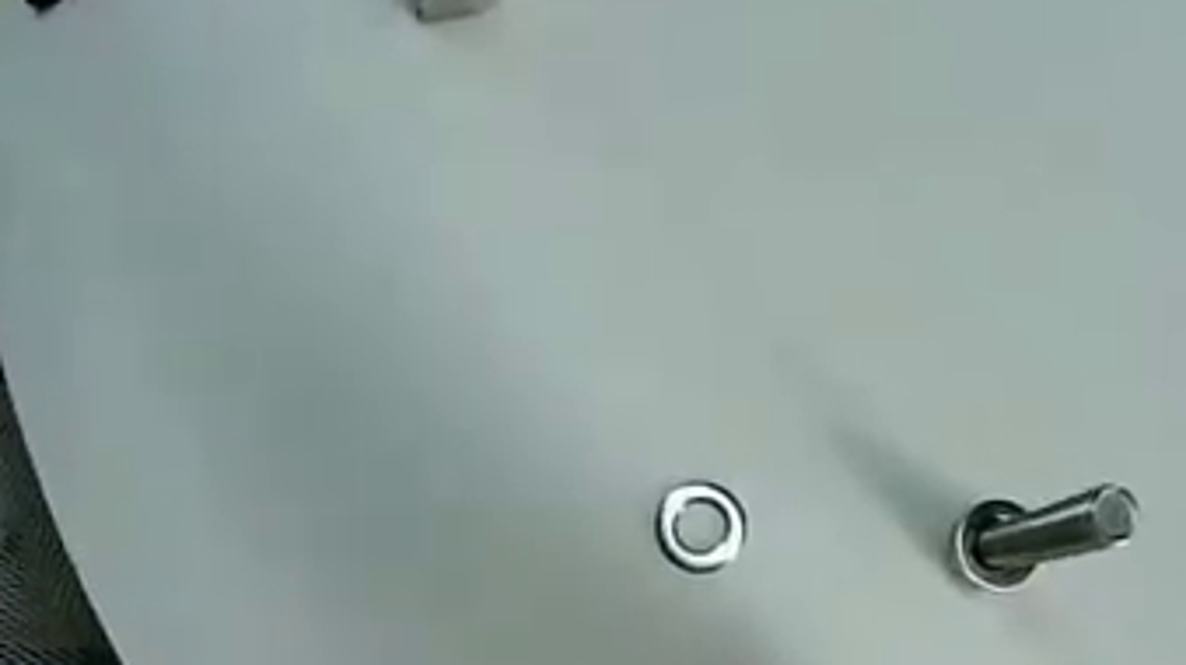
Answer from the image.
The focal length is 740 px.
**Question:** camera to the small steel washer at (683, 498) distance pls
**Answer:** 161 millimeters

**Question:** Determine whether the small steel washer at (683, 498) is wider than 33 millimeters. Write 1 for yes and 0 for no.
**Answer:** 0

